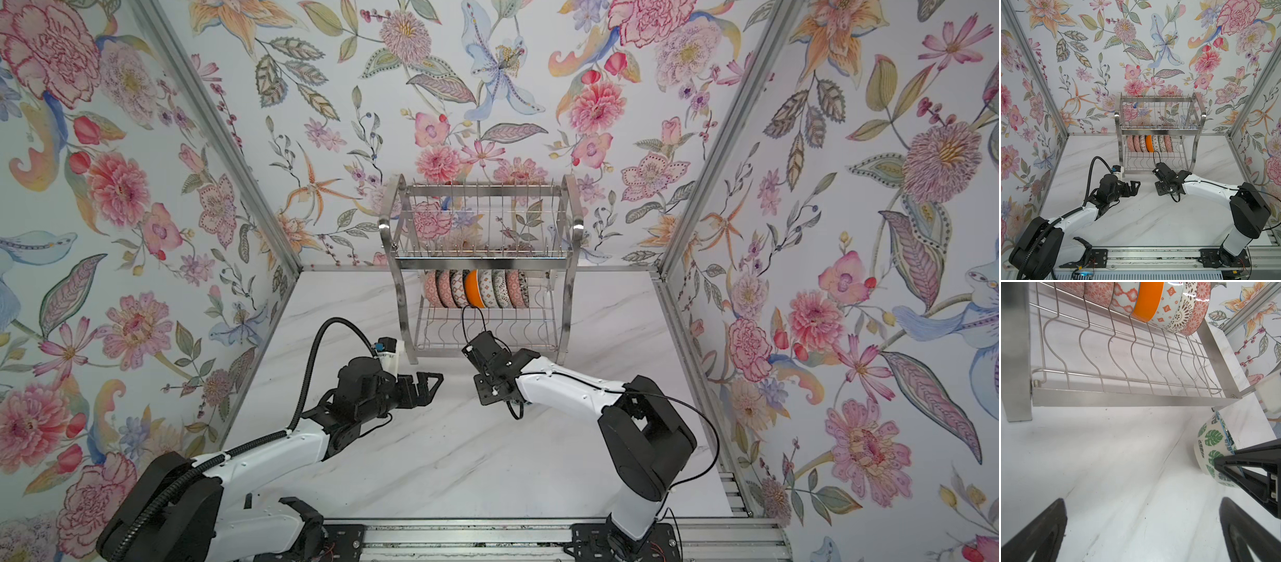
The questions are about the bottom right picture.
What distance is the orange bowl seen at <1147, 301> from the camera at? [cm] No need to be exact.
23 centimetres.
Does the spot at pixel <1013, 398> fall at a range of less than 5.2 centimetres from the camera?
No.
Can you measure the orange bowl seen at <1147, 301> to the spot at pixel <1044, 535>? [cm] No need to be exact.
28 centimetres.
